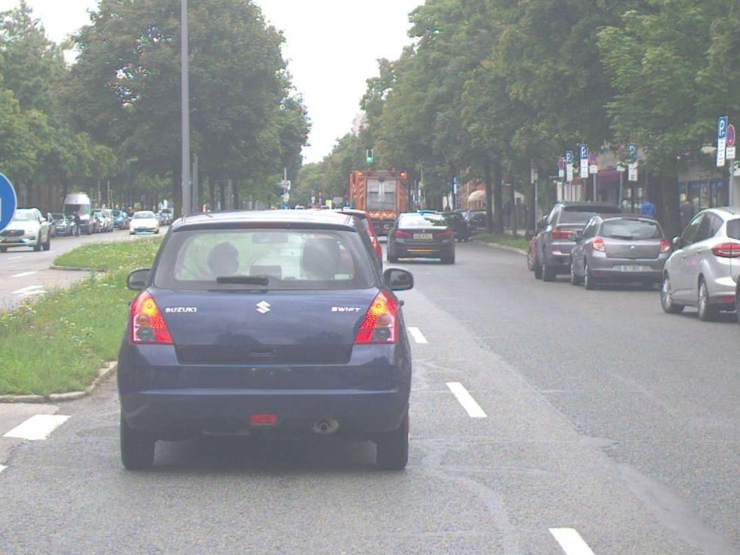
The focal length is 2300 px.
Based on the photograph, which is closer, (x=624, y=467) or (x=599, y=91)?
(x=624, y=467)

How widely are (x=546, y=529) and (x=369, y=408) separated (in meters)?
1.66

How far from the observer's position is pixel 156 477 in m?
12.9

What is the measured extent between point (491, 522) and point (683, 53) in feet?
116

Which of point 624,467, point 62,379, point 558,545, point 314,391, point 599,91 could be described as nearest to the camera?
point 558,545

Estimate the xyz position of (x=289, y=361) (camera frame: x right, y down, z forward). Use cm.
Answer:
(-44, 45, 1253)

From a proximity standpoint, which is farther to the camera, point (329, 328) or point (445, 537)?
point (329, 328)

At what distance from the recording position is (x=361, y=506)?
12.1 m

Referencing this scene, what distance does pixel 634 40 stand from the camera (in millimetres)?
47786

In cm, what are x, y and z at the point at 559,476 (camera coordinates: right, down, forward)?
(107, 111, 1302)

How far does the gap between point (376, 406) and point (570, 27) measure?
44.4 metres

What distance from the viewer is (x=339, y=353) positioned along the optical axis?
12.6m

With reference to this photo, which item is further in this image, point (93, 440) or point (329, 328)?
point (93, 440)

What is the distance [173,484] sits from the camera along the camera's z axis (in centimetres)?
1273

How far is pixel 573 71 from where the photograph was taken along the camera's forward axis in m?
53.1

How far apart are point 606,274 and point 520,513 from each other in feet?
109

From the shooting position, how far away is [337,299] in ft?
41.4

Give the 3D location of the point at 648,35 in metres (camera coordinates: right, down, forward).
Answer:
(6.29, -5.45, 51.99)

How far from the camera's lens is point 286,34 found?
69824 mm

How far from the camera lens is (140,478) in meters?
12.9

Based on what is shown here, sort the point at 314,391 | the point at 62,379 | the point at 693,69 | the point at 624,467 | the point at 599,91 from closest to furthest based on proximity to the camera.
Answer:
the point at 314,391 < the point at 624,467 < the point at 62,379 < the point at 693,69 < the point at 599,91

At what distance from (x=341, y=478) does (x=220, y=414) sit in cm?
90

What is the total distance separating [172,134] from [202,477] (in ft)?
189
